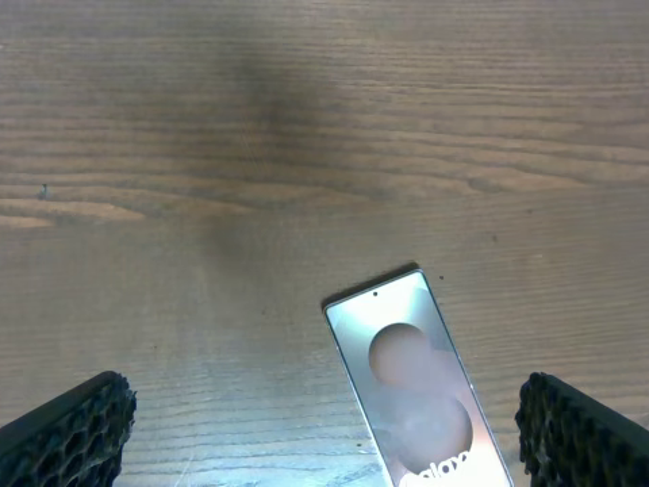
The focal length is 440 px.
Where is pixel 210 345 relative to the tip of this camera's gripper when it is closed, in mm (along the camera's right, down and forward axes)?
(-77, 35, 200)

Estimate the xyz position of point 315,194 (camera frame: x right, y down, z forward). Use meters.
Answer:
(-0.006, -0.036, 0.324)

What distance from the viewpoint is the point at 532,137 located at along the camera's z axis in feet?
1.163

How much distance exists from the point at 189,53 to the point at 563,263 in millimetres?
328

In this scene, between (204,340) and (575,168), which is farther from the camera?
(575,168)

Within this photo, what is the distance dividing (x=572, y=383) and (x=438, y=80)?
255 millimetres

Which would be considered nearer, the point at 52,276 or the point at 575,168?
the point at 52,276

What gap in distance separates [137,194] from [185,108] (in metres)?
0.073

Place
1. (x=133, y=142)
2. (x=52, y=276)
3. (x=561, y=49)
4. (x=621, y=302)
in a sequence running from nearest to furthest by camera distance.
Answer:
1. (x=52, y=276)
2. (x=133, y=142)
3. (x=621, y=302)
4. (x=561, y=49)

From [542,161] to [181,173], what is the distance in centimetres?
28.1

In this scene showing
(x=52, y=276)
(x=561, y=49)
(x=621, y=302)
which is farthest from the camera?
(x=561, y=49)

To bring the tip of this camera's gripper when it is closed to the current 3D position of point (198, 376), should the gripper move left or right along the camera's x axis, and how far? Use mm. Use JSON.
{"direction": "left", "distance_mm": 84}

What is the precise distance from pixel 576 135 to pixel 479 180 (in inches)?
3.89

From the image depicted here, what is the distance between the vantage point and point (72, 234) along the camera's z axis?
298 mm

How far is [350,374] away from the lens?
11.64 inches

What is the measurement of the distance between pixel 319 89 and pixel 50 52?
199mm

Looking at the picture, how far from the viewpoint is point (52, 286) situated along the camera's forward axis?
0.291 metres

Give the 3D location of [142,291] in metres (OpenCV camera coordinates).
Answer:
(-0.123, 0.032, 0.297)

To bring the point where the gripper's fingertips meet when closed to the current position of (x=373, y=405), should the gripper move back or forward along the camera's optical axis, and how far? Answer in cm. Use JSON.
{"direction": "forward", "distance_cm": 19.8}

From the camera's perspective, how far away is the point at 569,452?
0.078 metres

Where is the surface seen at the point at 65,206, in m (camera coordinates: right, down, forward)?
(-0.178, -0.026, 0.301)

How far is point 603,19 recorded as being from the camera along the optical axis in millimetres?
386

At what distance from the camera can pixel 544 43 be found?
0.374 m

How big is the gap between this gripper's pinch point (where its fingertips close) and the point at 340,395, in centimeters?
21.6

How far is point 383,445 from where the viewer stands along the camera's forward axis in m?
0.290

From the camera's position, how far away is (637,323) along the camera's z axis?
0.335 m
